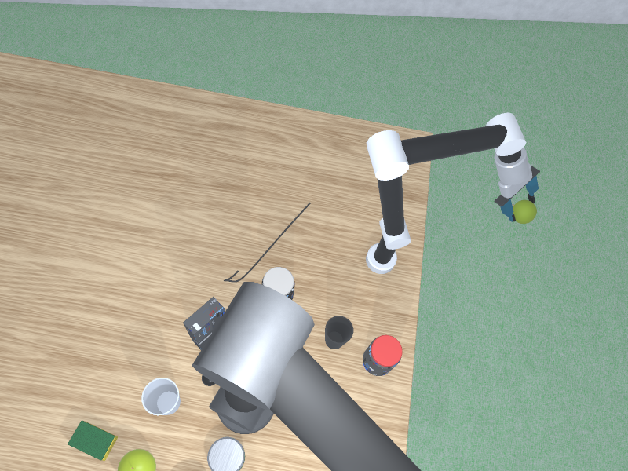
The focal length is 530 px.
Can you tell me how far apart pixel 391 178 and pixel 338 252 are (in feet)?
1.74

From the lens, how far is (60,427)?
4.064ft

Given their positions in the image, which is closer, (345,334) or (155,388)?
(155,388)

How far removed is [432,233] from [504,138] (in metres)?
1.51

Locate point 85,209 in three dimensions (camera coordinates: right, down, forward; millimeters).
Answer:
(-640, -71, 1478)

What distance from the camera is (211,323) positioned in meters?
1.22

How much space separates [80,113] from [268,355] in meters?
1.30

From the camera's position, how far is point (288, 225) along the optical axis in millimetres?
1504

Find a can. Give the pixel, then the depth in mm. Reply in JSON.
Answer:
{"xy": [226, 455], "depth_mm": 1210}

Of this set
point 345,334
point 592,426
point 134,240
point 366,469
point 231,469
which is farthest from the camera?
point 592,426

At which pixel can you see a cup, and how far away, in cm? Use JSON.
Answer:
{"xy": [161, 397], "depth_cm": 128.1}

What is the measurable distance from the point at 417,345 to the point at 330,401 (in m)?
1.77

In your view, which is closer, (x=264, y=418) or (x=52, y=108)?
(x=264, y=418)

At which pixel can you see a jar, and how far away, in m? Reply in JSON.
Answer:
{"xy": [382, 355], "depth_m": 1.248}

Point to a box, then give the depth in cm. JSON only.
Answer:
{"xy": [204, 322], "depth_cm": 119.5}

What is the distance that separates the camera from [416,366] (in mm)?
2302

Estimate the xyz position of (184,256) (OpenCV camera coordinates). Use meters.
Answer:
(-0.353, 0.057, 1.444)

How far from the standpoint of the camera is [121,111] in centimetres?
162.8

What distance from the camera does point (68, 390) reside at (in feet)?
4.18

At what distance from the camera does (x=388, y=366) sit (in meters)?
1.24

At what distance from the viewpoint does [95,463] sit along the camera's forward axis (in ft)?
3.98
